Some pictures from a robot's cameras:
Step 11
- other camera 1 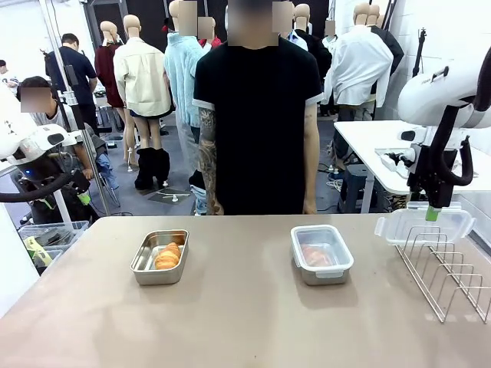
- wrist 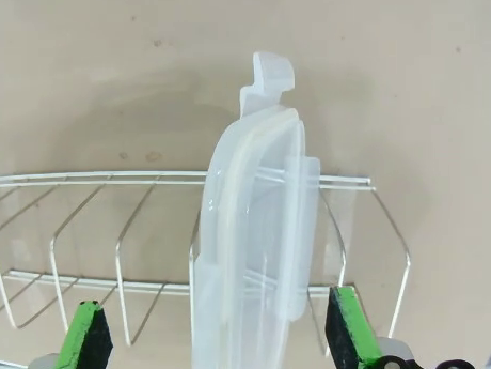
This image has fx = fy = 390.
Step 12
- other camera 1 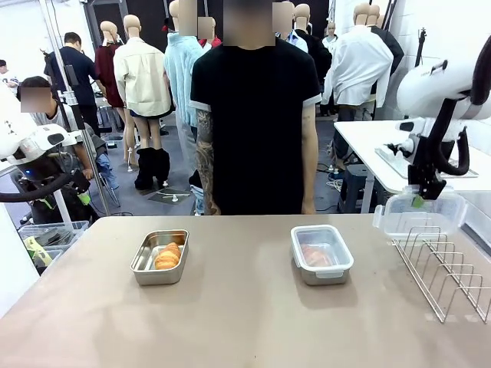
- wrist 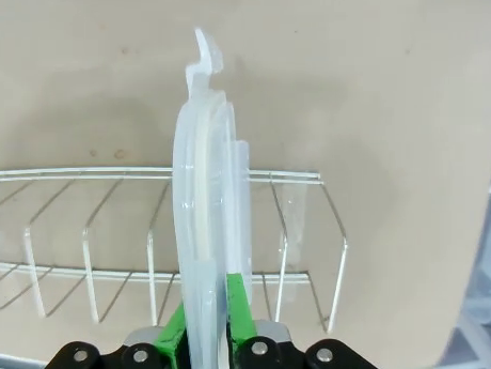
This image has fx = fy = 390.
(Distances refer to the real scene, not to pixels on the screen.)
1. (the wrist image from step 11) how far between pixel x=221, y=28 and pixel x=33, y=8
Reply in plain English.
Around 0.150 meters, point to point.
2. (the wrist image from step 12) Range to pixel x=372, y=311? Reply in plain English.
0.314 meters.
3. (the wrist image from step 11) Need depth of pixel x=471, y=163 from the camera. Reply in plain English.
The camera is 0.250 meters from pixel x=471, y=163.
